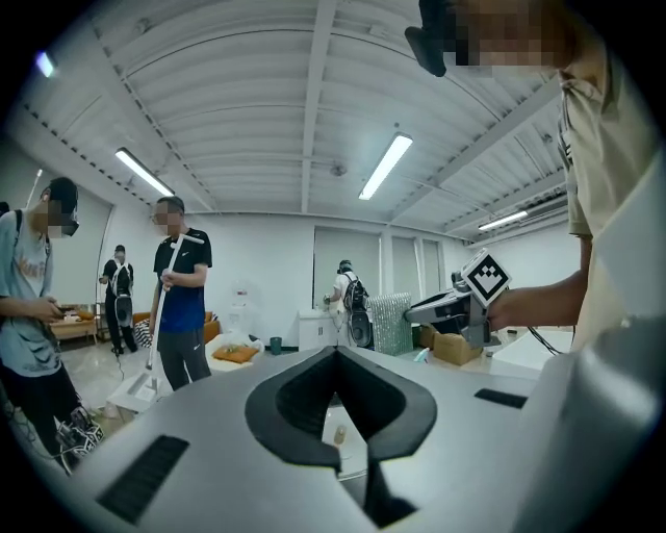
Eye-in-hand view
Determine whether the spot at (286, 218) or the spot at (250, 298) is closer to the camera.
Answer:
The spot at (250, 298).
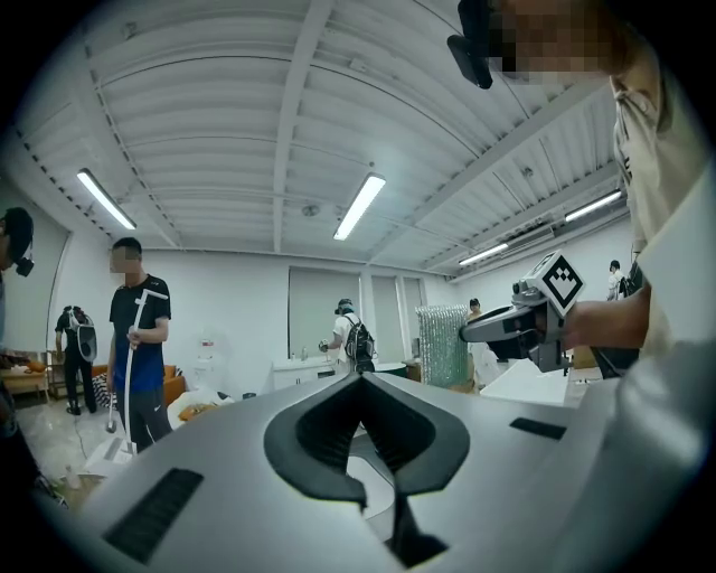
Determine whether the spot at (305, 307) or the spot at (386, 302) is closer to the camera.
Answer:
The spot at (305, 307).
